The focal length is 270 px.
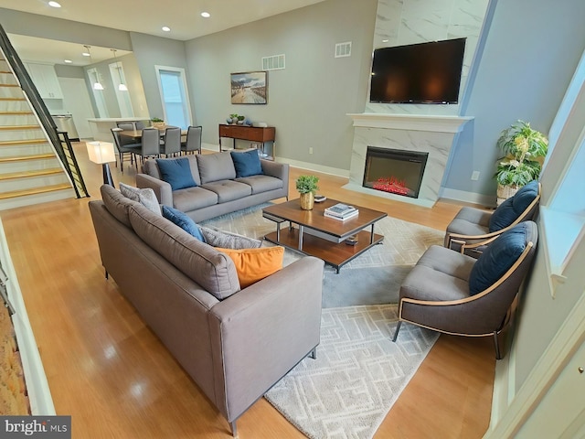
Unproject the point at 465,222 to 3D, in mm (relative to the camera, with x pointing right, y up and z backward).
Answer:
(1642, -30, -2602)

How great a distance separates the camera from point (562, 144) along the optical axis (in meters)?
2.22

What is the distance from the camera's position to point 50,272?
2.42 m

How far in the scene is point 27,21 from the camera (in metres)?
5.64

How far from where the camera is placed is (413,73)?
4074mm

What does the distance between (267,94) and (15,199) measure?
4961mm

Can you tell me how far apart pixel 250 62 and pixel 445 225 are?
18.7 feet

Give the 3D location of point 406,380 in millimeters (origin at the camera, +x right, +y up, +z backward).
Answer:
(632, -896, -1524)

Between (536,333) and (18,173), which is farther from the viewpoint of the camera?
(18,173)

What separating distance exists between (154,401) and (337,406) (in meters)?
0.93

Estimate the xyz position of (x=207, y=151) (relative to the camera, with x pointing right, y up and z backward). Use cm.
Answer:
(-259, 209, -841)

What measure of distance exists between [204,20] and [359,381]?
24.6 feet

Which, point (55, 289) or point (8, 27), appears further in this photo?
point (8, 27)

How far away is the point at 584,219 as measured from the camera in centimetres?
173

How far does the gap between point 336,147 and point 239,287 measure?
15.9ft

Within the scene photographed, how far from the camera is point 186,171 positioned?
11.1ft

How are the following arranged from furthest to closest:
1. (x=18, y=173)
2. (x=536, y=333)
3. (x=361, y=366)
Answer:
1. (x=18, y=173)
2. (x=361, y=366)
3. (x=536, y=333)

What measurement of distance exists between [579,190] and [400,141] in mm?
2823

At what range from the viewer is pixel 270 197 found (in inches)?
155

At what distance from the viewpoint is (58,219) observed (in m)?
3.48

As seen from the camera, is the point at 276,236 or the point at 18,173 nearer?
the point at 276,236

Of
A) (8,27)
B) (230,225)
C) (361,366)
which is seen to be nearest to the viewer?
(361,366)

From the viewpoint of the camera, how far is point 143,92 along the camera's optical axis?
24.5 ft
